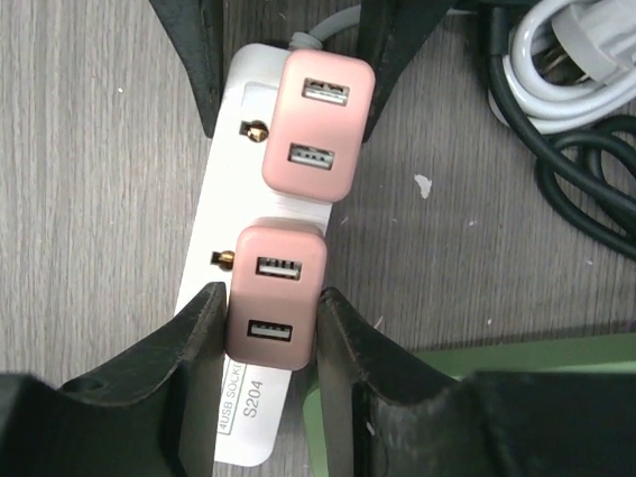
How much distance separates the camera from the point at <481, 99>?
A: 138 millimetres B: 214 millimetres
B
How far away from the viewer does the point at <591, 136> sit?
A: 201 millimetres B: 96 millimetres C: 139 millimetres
A
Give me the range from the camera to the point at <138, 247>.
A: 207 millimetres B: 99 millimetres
A
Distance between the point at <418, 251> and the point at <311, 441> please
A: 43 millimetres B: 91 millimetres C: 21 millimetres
B
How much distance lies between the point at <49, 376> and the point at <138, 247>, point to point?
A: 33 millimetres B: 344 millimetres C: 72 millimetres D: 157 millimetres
C
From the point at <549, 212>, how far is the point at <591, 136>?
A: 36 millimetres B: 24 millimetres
A
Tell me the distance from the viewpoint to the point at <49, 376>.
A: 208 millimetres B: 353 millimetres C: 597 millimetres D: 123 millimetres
A
